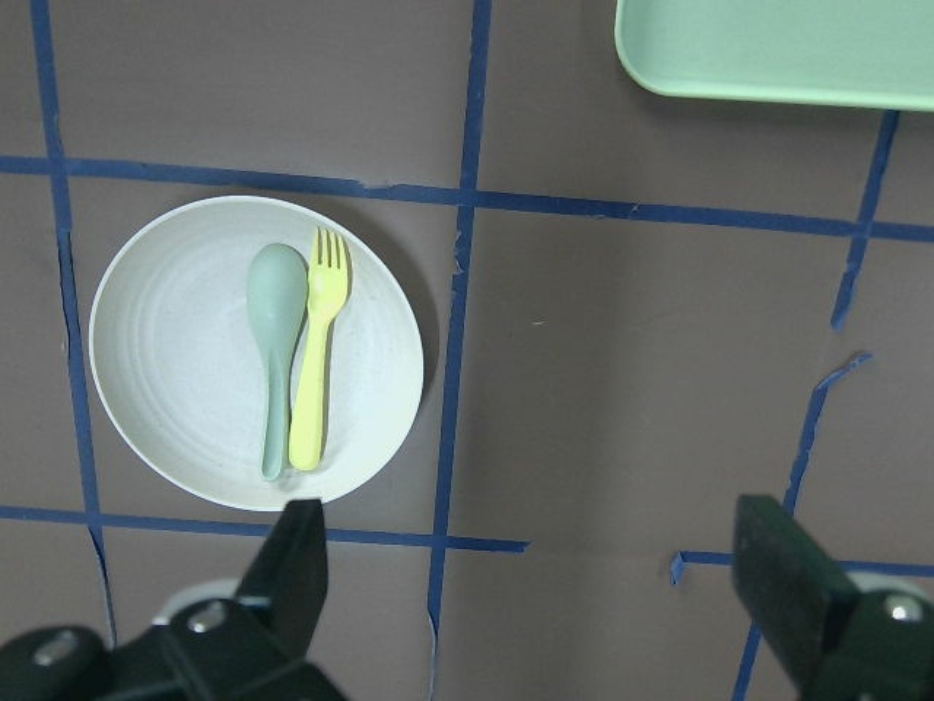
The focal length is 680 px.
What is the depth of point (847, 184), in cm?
40.2
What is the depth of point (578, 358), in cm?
43.4
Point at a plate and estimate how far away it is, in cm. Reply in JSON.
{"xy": [177, 368], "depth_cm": 43.2}
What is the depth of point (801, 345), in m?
0.433
